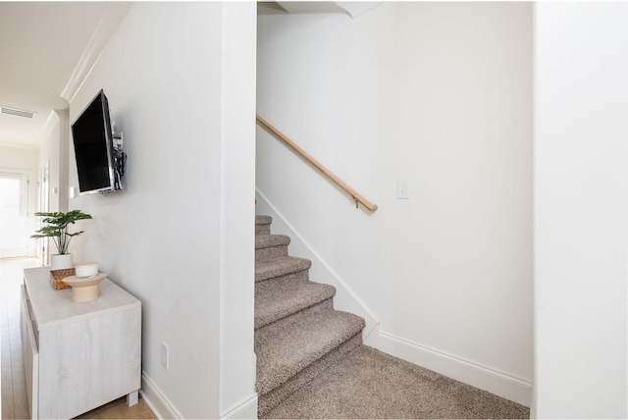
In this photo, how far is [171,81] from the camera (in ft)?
4.34

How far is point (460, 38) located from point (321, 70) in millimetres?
1006

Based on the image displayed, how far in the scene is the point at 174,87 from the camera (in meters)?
1.30

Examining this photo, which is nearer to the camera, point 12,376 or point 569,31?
point 569,31

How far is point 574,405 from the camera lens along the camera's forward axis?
2.26 feet

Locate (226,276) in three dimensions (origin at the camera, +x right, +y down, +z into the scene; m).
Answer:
(-0.35, 0.26, 1.06)

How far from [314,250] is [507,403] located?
4.70ft

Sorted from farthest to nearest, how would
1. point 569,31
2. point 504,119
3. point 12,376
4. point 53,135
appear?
point 53,135
point 12,376
point 504,119
point 569,31

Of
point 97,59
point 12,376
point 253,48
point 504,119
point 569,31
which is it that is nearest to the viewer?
point 569,31

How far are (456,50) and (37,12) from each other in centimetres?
280

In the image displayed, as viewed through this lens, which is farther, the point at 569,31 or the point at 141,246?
the point at 141,246

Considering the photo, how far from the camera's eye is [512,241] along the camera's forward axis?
138cm

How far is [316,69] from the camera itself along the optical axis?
218 cm

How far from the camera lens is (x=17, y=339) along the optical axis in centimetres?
216

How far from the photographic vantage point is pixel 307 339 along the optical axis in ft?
5.19

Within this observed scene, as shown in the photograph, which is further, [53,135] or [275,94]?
[53,135]

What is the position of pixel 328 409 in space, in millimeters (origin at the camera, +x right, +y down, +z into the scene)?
(68, 961, 1288)

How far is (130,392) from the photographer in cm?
140

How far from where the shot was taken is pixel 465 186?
152 cm

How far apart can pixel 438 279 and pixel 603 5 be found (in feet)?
4.37

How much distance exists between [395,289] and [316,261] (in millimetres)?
654

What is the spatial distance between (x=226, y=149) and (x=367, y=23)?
1559mm

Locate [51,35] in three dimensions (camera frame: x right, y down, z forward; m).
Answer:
(-2.08, -1.38, 2.12)
